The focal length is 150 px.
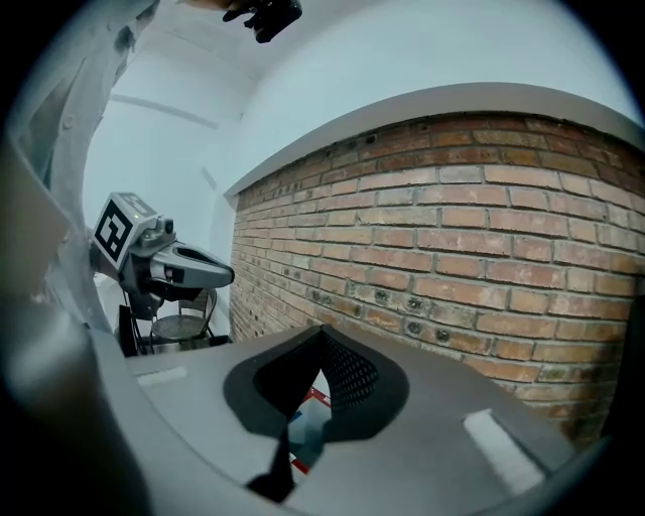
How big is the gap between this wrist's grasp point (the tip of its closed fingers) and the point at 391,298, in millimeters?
360

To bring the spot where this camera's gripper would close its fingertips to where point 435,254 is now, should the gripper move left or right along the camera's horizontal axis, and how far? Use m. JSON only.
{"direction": "right", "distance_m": 0.292}

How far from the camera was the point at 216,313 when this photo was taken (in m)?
1.214

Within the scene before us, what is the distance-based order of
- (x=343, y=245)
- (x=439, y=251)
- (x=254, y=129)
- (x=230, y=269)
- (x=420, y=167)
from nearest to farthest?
(x=230, y=269), (x=439, y=251), (x=420, y=167), (x=343, y=245), (x=254, y=129)

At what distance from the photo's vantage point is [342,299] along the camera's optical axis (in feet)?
1.633

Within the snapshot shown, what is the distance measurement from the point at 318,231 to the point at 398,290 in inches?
13.98

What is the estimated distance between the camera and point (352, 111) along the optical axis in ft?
1.119

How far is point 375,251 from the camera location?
43.7 cm

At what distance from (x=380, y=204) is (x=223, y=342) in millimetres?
1748

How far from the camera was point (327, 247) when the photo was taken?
0.556 meters

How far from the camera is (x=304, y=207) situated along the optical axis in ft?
2.148

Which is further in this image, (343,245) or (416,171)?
(343,245)

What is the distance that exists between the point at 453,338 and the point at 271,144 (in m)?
0.988

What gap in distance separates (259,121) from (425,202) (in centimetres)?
114.1

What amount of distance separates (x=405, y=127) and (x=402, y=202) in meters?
0.267

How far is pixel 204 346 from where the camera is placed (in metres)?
1.106

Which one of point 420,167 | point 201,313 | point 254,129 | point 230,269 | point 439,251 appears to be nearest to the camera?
point 230,269

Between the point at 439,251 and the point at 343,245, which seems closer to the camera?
the point at 439,251

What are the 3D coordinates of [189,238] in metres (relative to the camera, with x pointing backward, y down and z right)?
(-1.055, -0.113, -1.120)

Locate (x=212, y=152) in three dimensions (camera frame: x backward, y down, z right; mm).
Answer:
(-1093, -927, -1026)

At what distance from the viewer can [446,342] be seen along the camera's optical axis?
28.4 centimetres

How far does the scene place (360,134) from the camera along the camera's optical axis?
1.603 ft

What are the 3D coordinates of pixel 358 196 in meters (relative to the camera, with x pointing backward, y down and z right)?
(-0.488, -0.188, 0.123)

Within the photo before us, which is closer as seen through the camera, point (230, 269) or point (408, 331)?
point (230, 269)

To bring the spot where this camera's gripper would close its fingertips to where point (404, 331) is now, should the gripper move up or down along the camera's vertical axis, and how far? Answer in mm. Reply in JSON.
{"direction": "down", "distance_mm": 164}

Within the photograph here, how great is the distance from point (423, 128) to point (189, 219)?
160.4 cm

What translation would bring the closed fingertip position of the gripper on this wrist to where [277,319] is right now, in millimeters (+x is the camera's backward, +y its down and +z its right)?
(-627, 301, -222)
